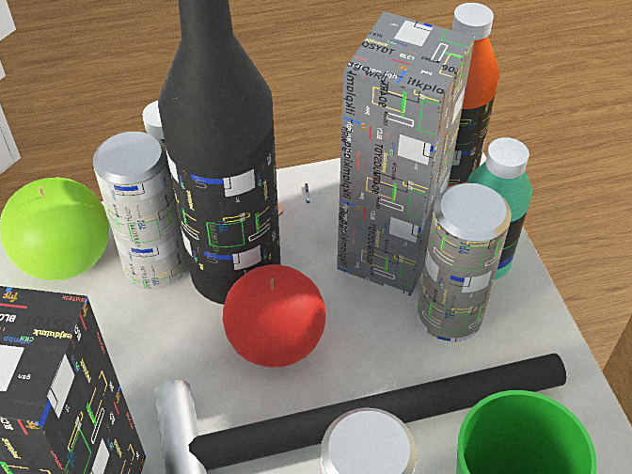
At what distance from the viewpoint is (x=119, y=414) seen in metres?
0.524

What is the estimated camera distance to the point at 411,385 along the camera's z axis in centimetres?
63.4

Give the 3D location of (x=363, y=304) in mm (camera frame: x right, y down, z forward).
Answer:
(39, 55, 681)

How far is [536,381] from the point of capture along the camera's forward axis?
0.612 m

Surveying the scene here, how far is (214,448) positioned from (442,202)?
0.755 feet

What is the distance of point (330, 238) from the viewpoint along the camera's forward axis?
72.5cm

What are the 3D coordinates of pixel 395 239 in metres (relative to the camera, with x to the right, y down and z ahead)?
(0.061, 0.002, 0.640)

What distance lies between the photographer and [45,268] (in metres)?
0.653

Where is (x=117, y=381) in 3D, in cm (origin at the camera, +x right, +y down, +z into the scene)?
(-12.1, 8.8, 51.1)

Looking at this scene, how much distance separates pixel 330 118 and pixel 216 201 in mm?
1232

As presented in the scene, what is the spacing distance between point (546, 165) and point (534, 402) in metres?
1.268

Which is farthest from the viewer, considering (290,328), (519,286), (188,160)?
(519,286)

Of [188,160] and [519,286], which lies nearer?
[188,160]

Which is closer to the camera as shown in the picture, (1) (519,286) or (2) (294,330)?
(2) (294,330)

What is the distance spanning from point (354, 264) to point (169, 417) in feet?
0.643

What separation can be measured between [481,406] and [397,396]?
10.8cm

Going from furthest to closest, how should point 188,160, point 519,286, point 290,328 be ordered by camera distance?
point 519,286 → point 290,328 → point 188,160

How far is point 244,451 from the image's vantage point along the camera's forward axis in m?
0.578

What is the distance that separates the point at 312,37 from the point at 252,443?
151.8 cm

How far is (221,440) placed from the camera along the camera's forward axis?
0.578 m

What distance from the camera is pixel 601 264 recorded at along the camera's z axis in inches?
60.62

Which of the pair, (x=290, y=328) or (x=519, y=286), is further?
(x=519, y=286)

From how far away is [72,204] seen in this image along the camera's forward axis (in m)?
0.653
